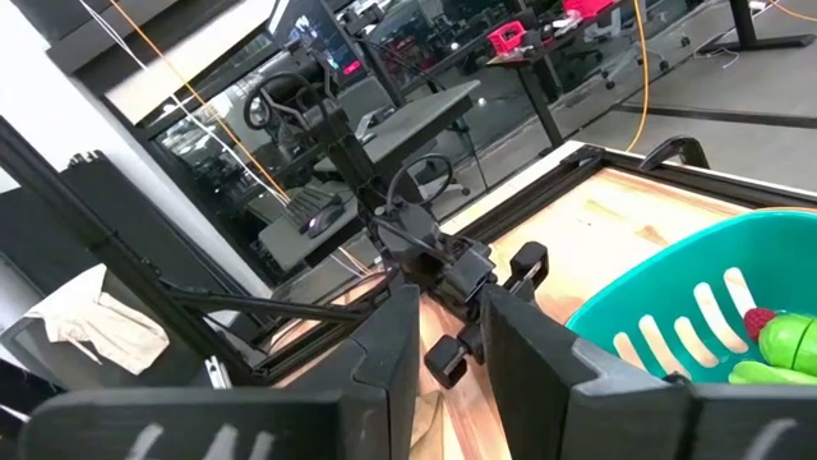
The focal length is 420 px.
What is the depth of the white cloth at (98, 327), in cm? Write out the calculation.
Actual span ≈ 44.0 cm
Opposite edges: (61, 287), (140, 372)
Apparent span = √((140 − 61)² + (372 − 287)²) = 116 px
Distance = focal length × actual span ÷ apparent span = 420 × 44.0 ÷ 116 = 159.3 cm
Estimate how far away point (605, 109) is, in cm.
308.0
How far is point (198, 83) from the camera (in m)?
3.118
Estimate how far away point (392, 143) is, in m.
1.207
